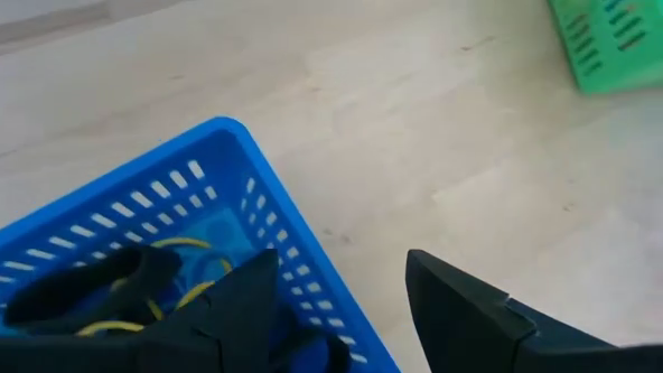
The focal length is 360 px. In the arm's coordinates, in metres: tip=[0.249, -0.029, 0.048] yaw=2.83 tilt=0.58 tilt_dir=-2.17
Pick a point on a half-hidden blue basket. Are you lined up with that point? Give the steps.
Half-hidden blue basket: at (198, 189)
Going straight down, the gripper lands at: (340, 266)
Gap right in the picture ≈ -0.047 m
Gap up in the picture ≈ 0.030 m
Picture right, in the arm's axes = (cos(yaw), sin(yaw)) = (cos(2.83), sin(2.83)) = (-0.952, 0.307)
Picture up, in the arm's axes = (-sin(yaw), cos(yaw)) = (-0.307, -0.952)
Move = gap right × picture right + gap up × picture up = -0.047 × (-0.952, 0.307) + 0.030 × (-0.307, -0.952) = (0.036, -0.043) m
New position = tip + move = (0.249, -0.029) + (0.036, -0.043) = (0.285, -0.072) m
Length of the move = √(0.036² + (-0.043)²) = 0.056 m
Lined up (within 0.02 m)? 0.056 ≥ 0.02, so no
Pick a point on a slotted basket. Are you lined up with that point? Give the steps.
Slotted basket: at (609, 26)
Going straight down, the gripper lands at: (340, 266)
Gap right in the picture ≈ 0.143 m
Gap up in the picture ≈ 0.116 m
Picture right, in the arm's axes = (cos(yaw), sin(yaw)) = (cos(2.83), sin(2.83)) = (-0.952, 0.307)
Picture up, in the arm's axes = (-sin(yaw), cos(yaw)) = (-0.307, -0.952)
Move = gap right × picture right + gap up × picture up = 0.143 × (-0.952, 0.307) + 0.116 × (-0.307, -0.952) = (-0.172, -0.067) m
New position = tip + move = (0.249, -0.029) + (-0.172, -0.067) = (0.077, -0.096) m
Length of the move = √((-0.172)² + (-0.067)²) = 0.185 m
Lined up (within 0.02 m)? 0.185 ≥ 0.02, so no
